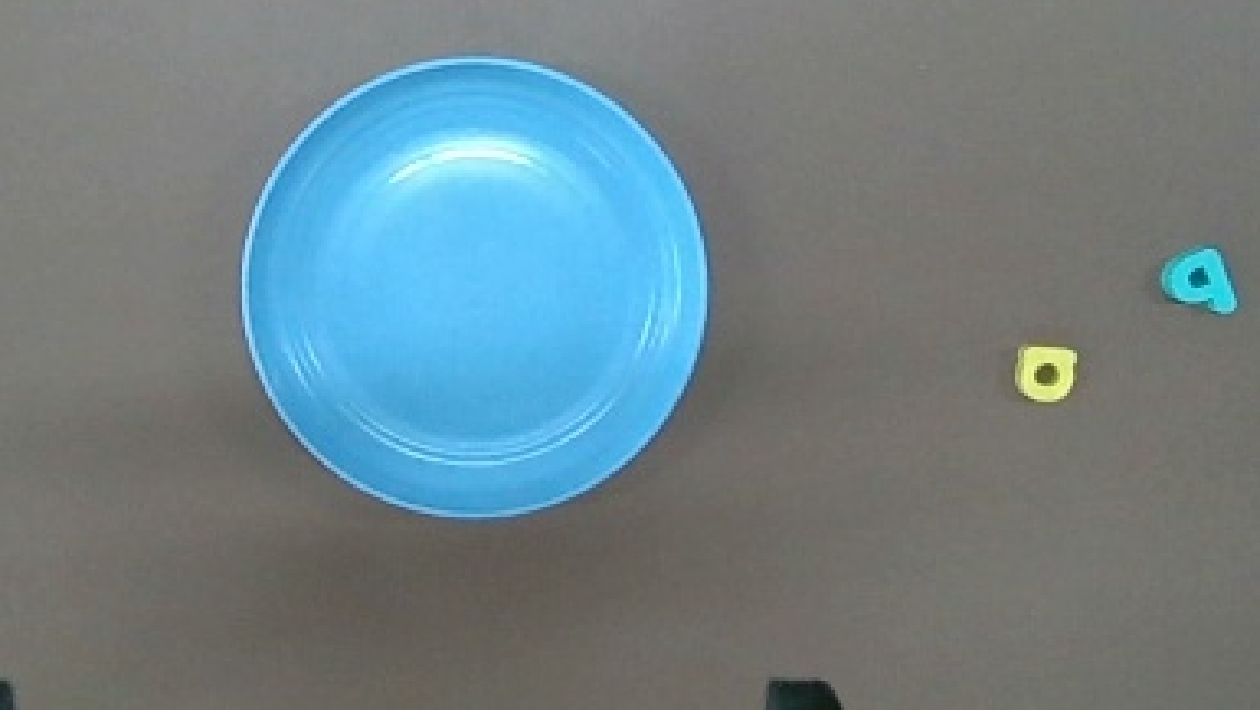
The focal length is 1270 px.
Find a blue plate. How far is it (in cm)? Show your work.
Pixel: (476, 247)
Edge pixels: (243, 287), (705, 287)
Span in pixels = 705 - 243 = 462 px
Actual span ≈ 19.6 cm
Depth = focal length × actual span / span in pixels = 1270 × 19.6 / 462 = 53.9 cm
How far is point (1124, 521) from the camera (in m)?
0.579
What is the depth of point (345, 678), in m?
0.576
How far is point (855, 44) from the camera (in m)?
0.556
